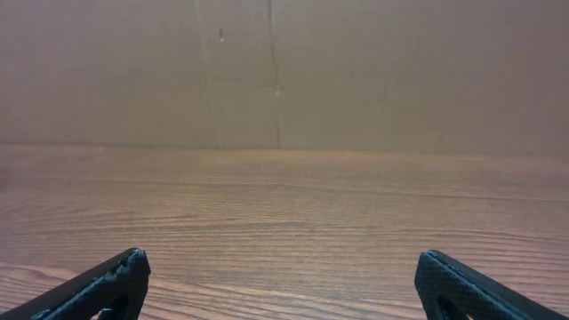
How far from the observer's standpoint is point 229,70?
23.14 inches

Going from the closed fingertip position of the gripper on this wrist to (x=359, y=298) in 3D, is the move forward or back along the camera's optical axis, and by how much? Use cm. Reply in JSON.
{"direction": "forward", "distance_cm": 20.0}

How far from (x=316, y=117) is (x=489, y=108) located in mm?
330

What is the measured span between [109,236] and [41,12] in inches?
20.59

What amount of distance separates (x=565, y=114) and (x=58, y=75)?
105.0 centimetres

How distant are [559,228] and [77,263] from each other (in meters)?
0.62

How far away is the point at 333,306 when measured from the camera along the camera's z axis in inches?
11.34

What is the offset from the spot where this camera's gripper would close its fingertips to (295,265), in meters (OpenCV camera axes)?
(0.016, 0.091, 0.244)

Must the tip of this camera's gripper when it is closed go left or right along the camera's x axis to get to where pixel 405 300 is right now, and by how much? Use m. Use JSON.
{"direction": "right", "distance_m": 0.125}

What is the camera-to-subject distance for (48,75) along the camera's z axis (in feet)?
2.16

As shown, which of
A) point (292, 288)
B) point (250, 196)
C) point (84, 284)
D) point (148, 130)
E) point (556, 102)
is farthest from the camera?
point (148, 130)

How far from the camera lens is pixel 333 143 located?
24.63 inches

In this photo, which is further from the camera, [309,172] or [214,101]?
[214,101]

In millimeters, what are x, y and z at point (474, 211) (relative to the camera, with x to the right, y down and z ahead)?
(278, 76, 414)

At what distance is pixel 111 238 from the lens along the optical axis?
15.61 inches

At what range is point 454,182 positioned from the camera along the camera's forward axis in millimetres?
486

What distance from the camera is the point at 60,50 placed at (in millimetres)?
625

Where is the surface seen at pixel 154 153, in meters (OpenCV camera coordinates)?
(-0.296, -0.013, 0.666)

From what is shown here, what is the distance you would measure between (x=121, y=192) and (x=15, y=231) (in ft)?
0.48

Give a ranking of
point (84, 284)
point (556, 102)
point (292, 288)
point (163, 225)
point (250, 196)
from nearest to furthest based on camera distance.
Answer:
point (84, 284) < point (292, 288) < point (163, 225) < point (250, 196) < point (556, 102)

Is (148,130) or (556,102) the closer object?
(556,102)

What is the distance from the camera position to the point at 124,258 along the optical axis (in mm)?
82

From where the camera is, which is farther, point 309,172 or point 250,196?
point 309,172

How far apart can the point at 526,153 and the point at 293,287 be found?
22.17 inches

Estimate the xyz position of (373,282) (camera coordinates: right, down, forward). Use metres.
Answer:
(0.100, 0.134, 0.311)

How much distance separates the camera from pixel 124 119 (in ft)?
2.23

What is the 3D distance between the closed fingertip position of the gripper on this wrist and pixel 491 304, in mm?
56
